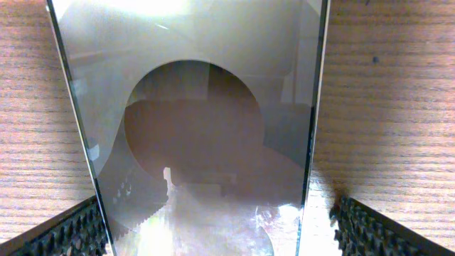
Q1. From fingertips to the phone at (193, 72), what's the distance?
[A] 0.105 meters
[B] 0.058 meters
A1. [B] 0.058 meters

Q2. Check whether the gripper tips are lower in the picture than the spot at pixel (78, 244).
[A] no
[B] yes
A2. [A] no

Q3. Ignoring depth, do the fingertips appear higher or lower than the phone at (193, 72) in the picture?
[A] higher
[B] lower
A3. [B] lower

